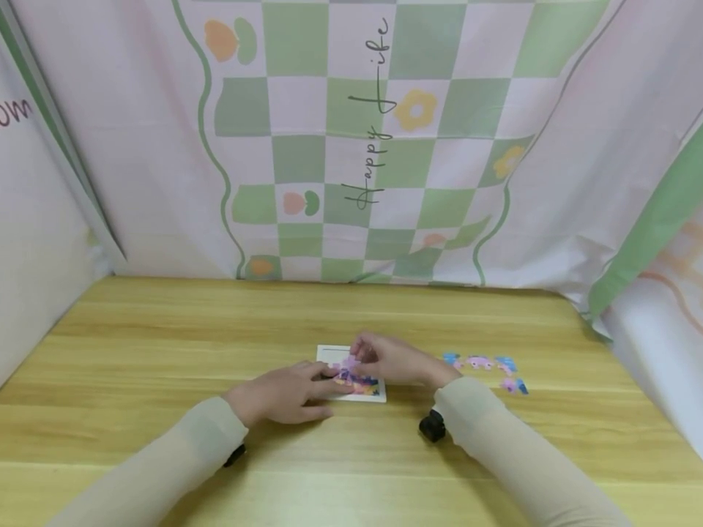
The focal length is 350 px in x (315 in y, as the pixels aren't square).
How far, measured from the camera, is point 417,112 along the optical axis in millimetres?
503

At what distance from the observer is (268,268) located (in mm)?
727

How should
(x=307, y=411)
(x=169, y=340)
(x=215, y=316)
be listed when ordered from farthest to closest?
(x=215, y=316) > (x=169, y=340) > (x=307, y=411)

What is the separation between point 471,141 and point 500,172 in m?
0.086

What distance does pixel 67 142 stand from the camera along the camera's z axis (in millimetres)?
532

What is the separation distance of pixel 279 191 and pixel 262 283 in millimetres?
259

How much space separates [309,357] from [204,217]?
34.0 centimetres

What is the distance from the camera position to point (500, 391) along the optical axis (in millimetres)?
574

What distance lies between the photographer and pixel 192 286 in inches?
28.49

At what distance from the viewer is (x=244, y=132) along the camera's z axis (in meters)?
0.517

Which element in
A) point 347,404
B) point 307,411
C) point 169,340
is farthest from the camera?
point 169,340

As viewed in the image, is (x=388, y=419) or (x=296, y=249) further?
(x=296, y=249)

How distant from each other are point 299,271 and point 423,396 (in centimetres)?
35.8

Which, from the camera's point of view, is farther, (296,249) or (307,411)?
(296,249)

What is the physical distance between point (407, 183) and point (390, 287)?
28.2 centimetres

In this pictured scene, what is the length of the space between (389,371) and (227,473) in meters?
0.255

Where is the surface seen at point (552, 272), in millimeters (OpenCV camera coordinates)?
(403, 19, 745)

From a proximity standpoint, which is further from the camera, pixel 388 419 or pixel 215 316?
pixel 215 316

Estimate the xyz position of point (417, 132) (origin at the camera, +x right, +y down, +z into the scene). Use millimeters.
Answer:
(96, -213, 523)

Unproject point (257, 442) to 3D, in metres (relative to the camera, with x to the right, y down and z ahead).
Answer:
(-0.126, 0.268, 0.461)

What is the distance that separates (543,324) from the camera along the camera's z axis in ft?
2.329

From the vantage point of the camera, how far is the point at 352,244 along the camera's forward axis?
0.674 metres

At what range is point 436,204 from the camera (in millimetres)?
609
